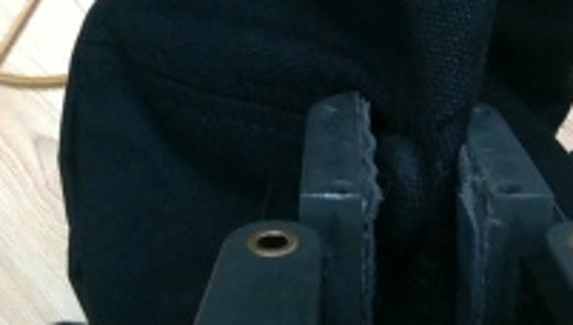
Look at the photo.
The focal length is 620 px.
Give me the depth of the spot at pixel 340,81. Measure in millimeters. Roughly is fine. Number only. 131
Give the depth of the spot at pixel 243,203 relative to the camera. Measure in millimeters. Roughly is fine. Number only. 160
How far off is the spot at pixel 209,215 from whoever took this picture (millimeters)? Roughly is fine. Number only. 165
